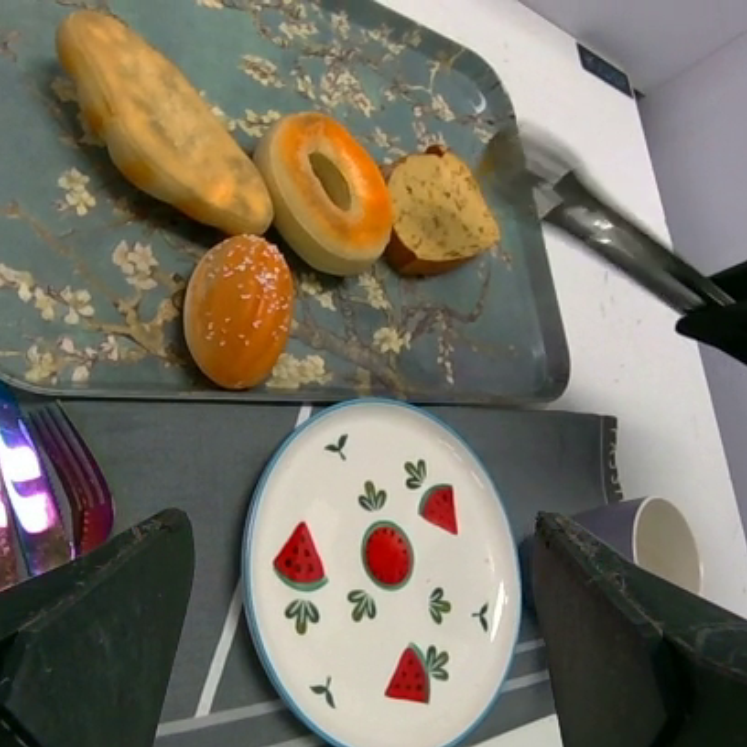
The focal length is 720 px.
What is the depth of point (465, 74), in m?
0.605
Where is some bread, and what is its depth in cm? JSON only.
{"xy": [169, 145], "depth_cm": 34.9}
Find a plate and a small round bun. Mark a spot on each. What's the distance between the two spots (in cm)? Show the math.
Plate: pixel (381, 553), depth ≈ 42.3 cm
Small round bun: pixel (328, 187), depth ≈ 42.8 cm
Difference in the image plane ≈ 22.0 cm
Depth difference = 42.8 - 42.3 = 0.5 cm
Total distance = √(difference in the image plane² + depth difference²) = √(22.0² + 0.5²) = 22.0 cm
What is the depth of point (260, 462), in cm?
38.5
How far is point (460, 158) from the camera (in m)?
0.574
